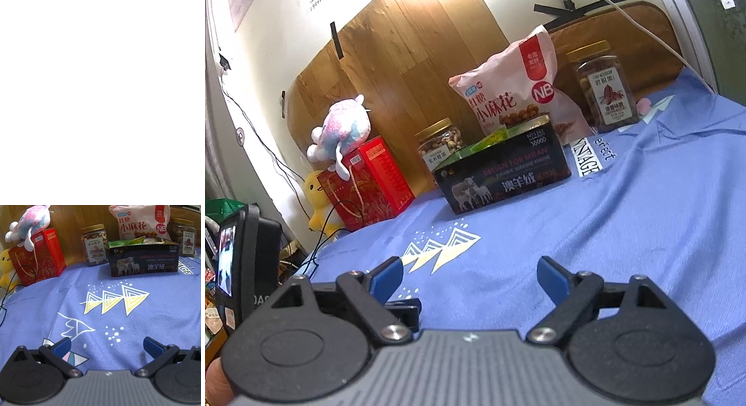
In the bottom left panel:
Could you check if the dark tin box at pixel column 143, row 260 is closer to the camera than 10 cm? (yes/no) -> No.
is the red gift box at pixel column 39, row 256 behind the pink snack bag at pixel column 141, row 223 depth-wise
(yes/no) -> Yes.
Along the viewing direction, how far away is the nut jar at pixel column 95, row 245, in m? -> About 0.361 m.
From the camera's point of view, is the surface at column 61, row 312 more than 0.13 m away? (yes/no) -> Yes.
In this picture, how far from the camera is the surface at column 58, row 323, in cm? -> About 21.9 cm.
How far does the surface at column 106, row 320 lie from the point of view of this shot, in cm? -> About 20.2 cm.
